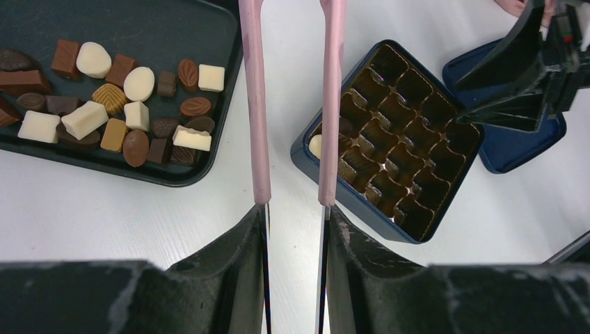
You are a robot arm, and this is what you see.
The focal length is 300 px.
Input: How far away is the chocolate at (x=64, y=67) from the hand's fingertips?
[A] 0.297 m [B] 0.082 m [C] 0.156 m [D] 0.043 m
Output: [A]
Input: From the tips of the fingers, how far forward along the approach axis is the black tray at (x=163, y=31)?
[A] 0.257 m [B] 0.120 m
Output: [A]
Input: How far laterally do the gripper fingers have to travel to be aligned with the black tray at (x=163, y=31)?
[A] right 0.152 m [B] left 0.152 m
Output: [B]
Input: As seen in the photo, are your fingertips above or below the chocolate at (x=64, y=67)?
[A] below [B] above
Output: [A]
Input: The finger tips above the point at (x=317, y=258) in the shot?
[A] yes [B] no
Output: [A]
